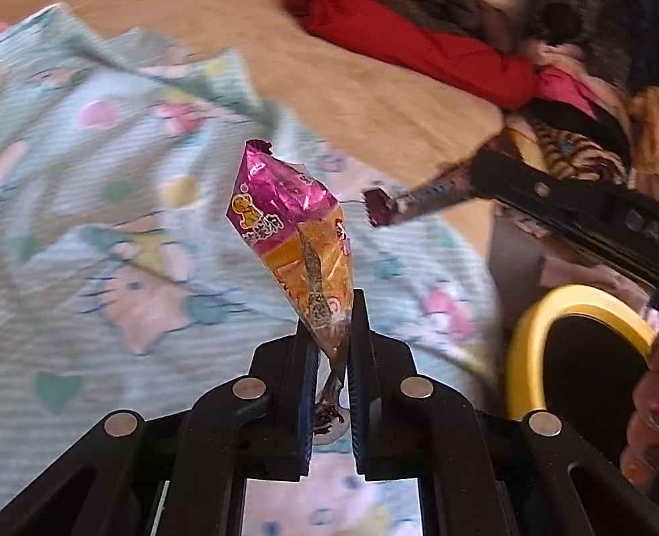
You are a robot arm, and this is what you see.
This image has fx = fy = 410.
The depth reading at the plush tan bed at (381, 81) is 23.4 inches.
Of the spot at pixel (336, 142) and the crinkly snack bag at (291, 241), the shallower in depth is the crinkly snack bag at (291, 241).
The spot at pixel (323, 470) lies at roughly 7.4 inches from the camera.
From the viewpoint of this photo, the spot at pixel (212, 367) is 8.1 inches away.
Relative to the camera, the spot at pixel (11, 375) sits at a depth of 6.0 inches.
